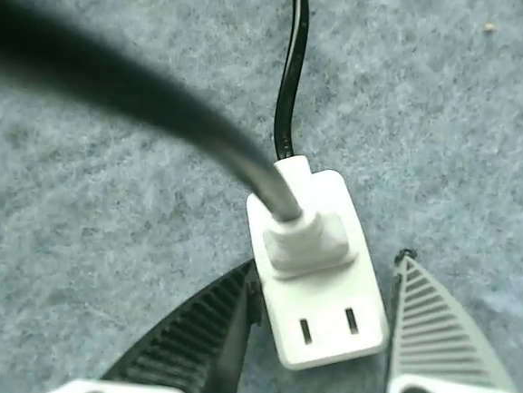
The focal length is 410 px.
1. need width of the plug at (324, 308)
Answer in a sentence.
I'd say 2.8 centimetres.
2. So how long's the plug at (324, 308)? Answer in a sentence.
My estimate is 5.3 centimetres.
